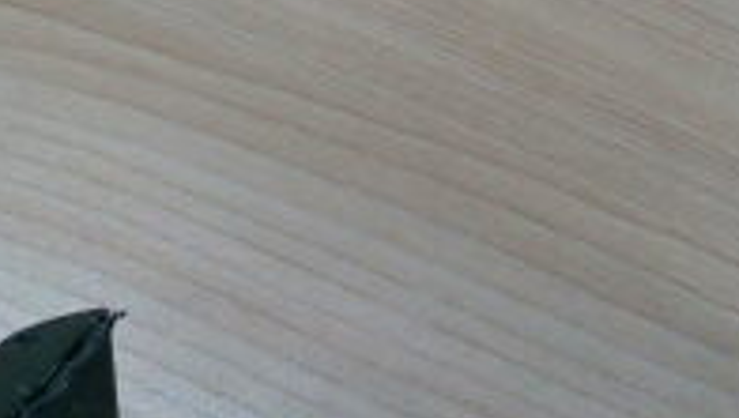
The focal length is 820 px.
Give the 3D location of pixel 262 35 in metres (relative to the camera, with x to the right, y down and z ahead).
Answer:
(-0.022, -0.036, 0.175)

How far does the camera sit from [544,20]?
0.184 meters

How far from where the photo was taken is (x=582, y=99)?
0.565 ft

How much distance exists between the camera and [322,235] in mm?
149

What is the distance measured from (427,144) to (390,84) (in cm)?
1.7

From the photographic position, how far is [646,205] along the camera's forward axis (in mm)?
159

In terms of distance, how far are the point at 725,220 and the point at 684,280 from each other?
0.017 metres

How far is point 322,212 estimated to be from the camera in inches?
5.99

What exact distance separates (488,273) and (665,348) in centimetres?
3.3

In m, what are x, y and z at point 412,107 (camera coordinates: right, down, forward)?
(0.009, -0.020, 0.168)

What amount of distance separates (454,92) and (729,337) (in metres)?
0.071

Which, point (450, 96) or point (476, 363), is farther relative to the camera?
point (450, 96)

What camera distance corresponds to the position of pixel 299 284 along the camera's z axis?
0.144 m

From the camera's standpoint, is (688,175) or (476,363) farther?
(688,175)

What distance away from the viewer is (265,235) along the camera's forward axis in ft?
0.487

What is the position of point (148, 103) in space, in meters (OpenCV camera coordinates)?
(-0.043, -0.020, 0.163)

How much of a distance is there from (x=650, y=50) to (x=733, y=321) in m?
0.065

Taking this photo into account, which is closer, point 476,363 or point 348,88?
point 476,363

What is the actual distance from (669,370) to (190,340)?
82mm

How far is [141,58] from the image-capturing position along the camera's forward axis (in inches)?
6.68

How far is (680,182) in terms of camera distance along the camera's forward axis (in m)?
0.162
